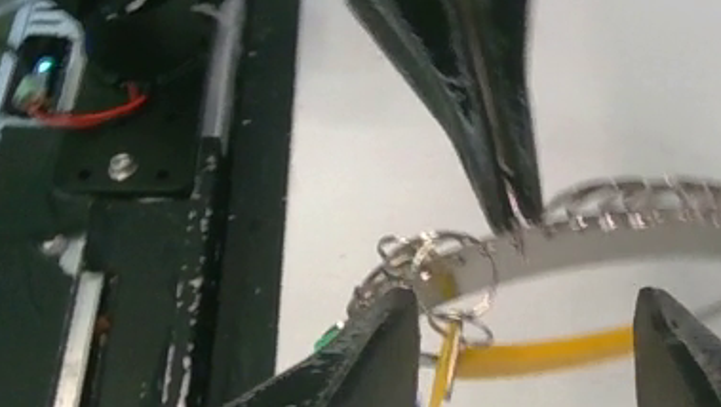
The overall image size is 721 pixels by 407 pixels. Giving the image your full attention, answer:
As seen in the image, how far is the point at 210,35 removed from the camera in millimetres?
528

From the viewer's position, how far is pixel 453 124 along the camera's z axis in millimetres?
185

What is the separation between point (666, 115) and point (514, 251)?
0.353 metres

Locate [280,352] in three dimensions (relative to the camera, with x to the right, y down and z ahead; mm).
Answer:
(-38, 76, 430)

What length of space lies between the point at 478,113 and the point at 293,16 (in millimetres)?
399

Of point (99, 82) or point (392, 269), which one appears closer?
point (392, 269)

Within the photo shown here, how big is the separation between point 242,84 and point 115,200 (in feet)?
0.352

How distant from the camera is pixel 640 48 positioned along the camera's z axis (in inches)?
21.19

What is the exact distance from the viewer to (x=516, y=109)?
0.180m

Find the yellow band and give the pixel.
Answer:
(548,356)

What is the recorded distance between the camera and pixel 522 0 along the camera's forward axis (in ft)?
0.552

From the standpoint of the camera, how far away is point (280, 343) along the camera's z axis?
433mm

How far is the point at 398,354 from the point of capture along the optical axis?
0.413 feet

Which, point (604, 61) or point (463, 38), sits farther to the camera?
point (604, 61)

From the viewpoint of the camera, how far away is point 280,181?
0.492m

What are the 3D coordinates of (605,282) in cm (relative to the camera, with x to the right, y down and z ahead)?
(13.8, 4.5, 44.5)

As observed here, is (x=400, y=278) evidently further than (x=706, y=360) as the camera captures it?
Yes
